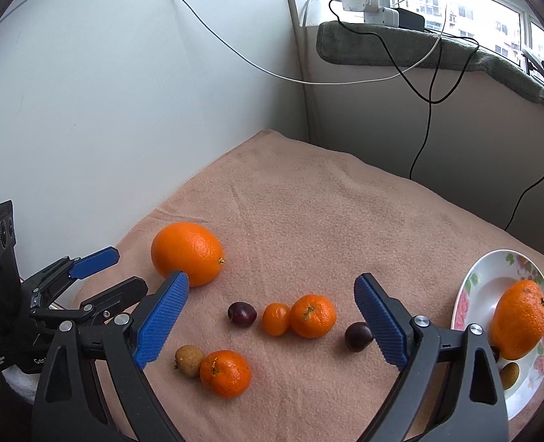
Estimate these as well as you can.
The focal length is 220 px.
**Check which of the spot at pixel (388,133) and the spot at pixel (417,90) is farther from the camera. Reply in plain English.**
The spot at pixel (388,133) is more distant.

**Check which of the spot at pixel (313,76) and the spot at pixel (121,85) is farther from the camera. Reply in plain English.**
The spot at pixel (313,76).

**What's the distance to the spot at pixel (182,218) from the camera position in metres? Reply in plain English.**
About 0.286 m from the camera.

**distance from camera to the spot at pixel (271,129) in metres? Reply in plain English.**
The depth is 0.392 m.

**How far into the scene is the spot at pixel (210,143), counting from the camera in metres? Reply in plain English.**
Depth: 0.328 m.

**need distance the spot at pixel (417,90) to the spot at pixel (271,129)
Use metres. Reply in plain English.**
It comes to 0.278 m.

